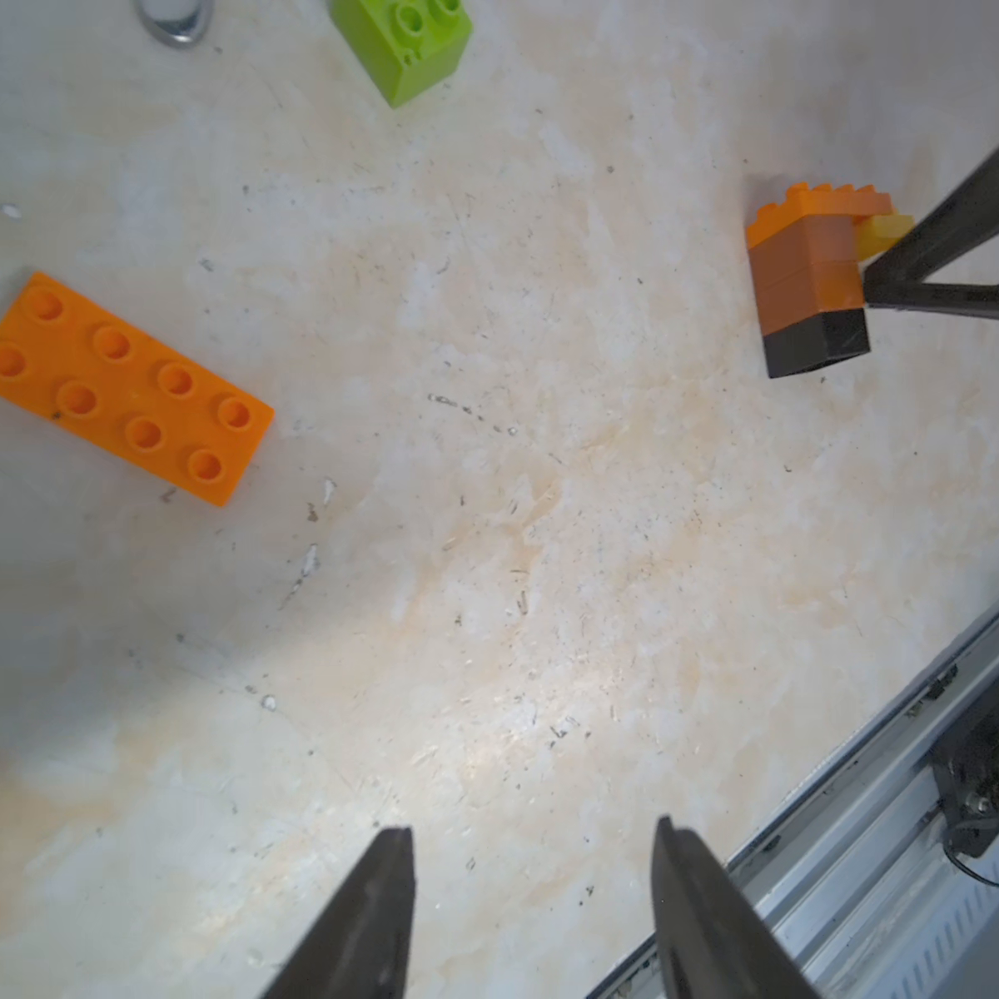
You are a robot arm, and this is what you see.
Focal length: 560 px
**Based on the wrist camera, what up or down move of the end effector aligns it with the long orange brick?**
Up by 5 centimetres.

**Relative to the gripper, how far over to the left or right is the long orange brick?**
Left by 11 centimetres.

